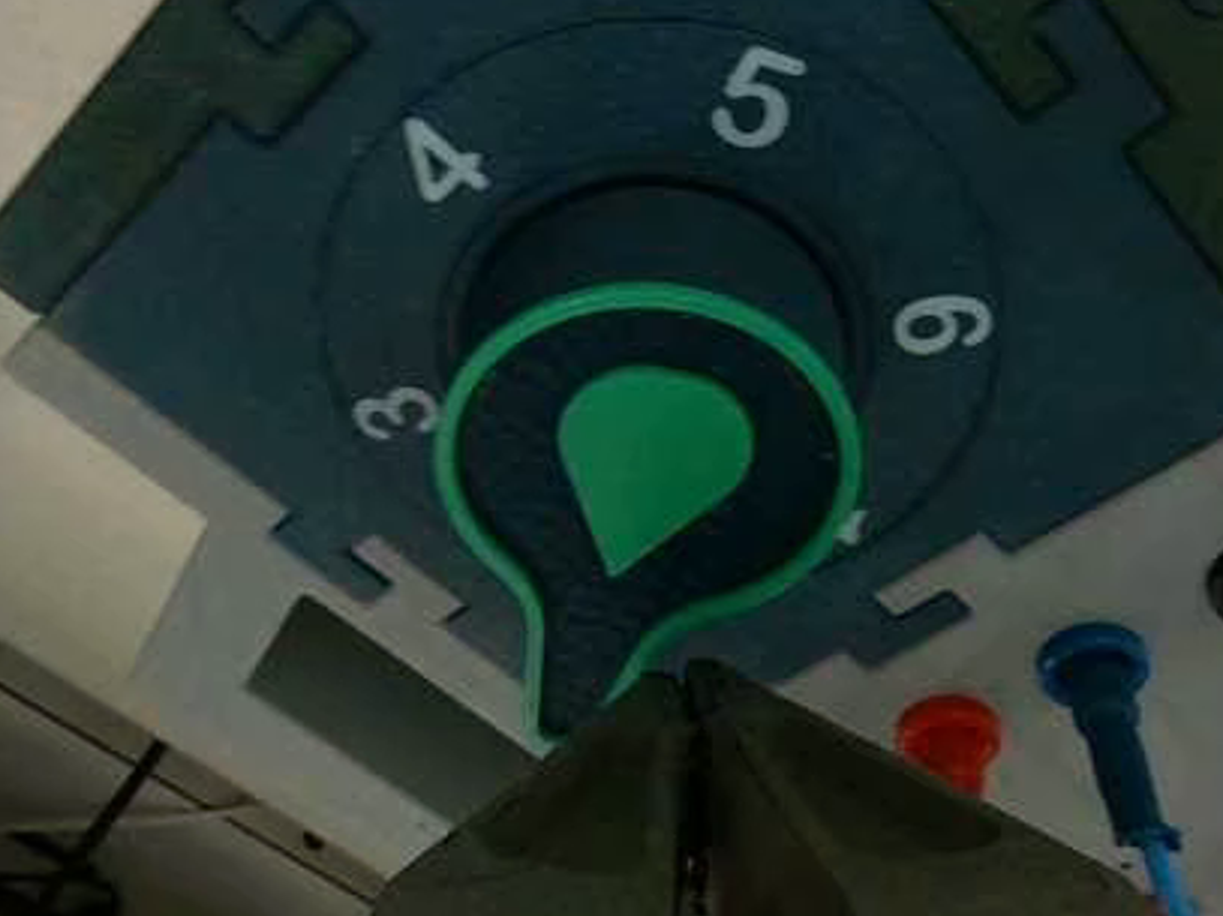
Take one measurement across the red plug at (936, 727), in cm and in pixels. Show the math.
Real size ~ 1.4 cm
Opposite edges: (901, 710), (995, 757)
Apparent size = sqrt((995 - 901)**2 + (757 - 710)**2) = 105 px
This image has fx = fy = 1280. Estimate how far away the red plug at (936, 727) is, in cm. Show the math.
Distance = focal length * real size / apparent size = 1280 * 1.4 / 105 = 17.1 cm
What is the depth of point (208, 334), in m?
0.142
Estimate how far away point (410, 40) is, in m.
0.119
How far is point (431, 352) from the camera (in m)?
0.141
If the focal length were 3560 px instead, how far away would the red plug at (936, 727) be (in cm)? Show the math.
Distance = focal length * real size / apparent size = 3560 * 1.4 / 105 = 47.5 cm
